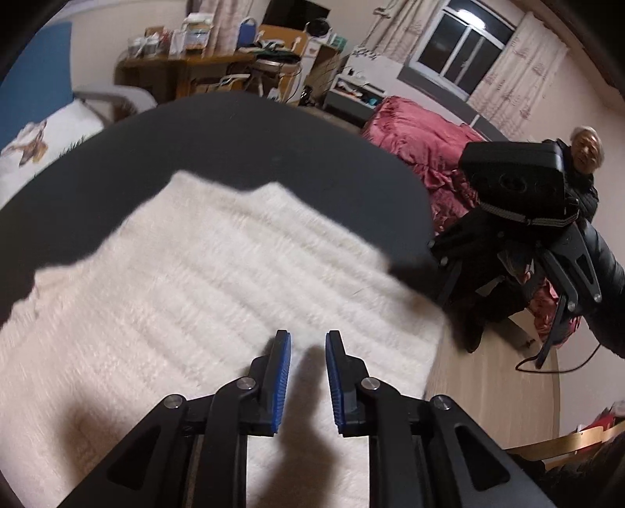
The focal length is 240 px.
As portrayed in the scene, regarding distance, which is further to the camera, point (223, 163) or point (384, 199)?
point (384, 199)

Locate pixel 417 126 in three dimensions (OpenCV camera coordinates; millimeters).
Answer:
(444, -590, 767)

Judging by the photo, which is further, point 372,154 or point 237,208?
point 372,154

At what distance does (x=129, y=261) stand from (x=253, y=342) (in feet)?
0.331

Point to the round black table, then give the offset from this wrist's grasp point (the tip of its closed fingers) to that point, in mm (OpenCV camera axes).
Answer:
(234, 133), offset (-107, -240, 168)

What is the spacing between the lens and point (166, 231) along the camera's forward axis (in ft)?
0.487

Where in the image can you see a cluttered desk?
(188, 67)

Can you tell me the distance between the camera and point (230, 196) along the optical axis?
7.08 inches

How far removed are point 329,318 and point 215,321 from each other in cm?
7.3

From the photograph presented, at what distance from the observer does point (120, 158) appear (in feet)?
0.672

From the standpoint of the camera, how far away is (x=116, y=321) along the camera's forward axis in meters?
0.113

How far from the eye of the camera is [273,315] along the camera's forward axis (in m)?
0.148

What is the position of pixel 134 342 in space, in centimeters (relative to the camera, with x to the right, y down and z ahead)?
(-10.5, 4.2, 11.2)

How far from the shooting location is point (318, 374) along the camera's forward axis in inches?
5.27

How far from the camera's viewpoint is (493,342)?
3.315ft

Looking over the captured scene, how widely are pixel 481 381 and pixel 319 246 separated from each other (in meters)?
1.188

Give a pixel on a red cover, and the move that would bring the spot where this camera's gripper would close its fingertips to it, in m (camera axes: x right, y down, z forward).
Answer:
[422, 136], offset (0.402, -0.511, 0.545)

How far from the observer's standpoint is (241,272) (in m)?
0.152

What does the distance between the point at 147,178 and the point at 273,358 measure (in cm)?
23.2

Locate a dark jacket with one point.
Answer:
(580, 178)

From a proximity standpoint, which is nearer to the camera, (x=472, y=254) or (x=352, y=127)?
(x=472, y=254)

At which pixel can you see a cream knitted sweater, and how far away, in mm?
(195,281), 142 mm
